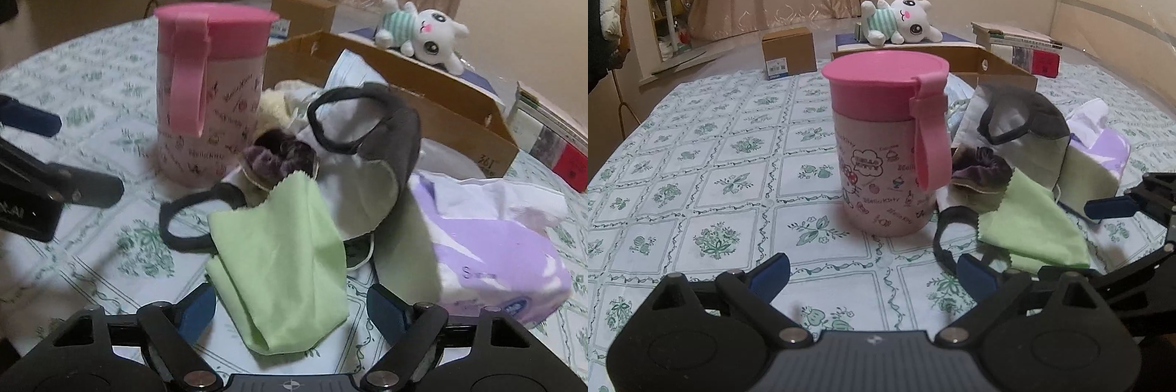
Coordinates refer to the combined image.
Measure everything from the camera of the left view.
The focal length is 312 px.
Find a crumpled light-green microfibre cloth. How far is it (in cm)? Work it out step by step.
Pixel: (281, 260)
Edge pixels: (221, 301), (341, 240)
Apparent size = √((341 - 221)² + (301 - 240)²) = 135 px
Real size ≈ 7.8 cm
Distance = focal length × real size / apparent size = 312 × 7.8 / 135 = 18.0 cm
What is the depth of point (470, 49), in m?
1.080
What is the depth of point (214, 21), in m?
0.152
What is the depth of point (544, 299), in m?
0.141
